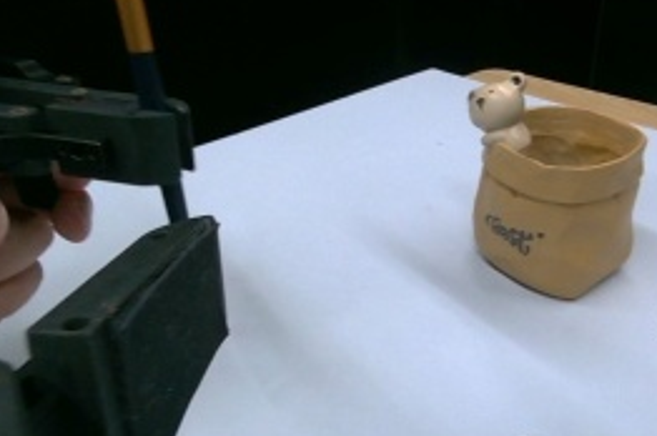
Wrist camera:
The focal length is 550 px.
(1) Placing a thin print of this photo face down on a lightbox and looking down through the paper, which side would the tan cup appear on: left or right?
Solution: left
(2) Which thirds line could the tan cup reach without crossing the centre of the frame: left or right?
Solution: right
